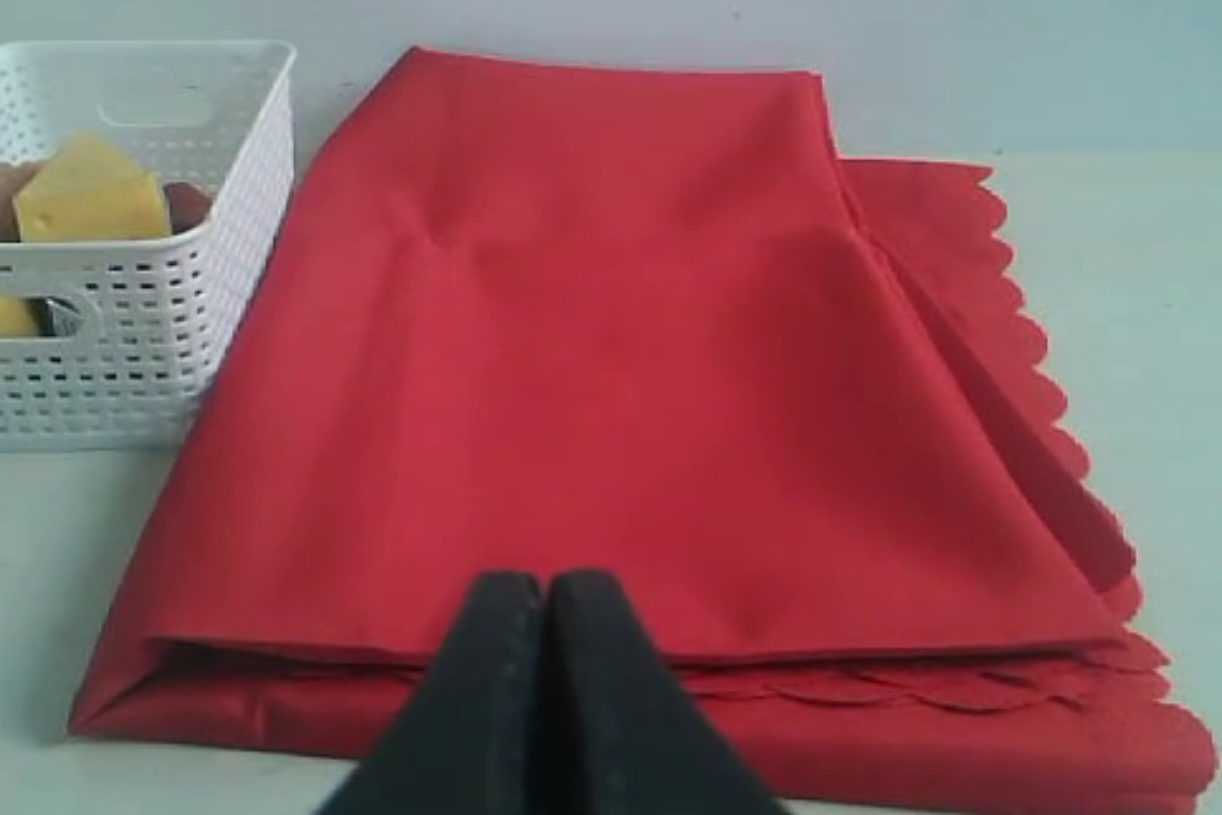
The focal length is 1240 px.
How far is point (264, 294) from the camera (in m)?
0.507
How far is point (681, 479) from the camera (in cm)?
42.8
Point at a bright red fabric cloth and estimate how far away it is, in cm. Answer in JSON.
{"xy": [583, 315], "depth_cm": 52.3}
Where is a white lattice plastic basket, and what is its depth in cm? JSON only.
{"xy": [196, 110], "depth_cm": 61.5}
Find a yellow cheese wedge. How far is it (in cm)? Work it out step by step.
Location: (89, 193)
Opposite edges: (21, 190), (160, 185)
Size in pixels = √((160 − 21)² + (190 − 185)²) = 139 px
Physical size ≈ 4.9 cm
Depth = focal length × physical size ÷ size in pixels = 1240 × 4.9 ÷ 139 = 43.7 cm
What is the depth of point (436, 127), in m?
0.624
